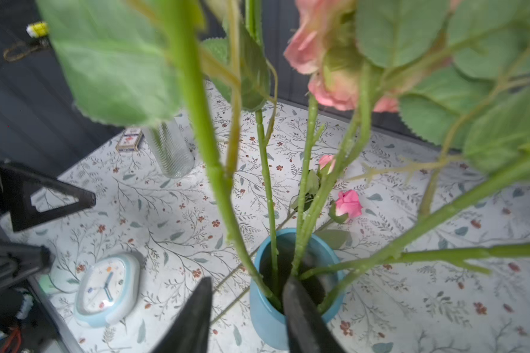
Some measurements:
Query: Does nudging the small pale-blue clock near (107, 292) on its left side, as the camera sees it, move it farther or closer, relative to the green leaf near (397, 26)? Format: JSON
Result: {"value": "closer"}
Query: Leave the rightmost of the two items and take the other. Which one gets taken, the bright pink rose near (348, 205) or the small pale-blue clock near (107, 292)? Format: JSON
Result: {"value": "the small pale-blue clock"}
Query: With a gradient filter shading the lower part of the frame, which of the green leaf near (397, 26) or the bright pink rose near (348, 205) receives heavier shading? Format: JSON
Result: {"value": "the bright pink rose"}
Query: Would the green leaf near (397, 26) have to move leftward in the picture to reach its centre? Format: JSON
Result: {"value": "yes"}
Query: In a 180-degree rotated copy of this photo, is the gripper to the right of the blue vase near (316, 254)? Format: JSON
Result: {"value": "yes"}
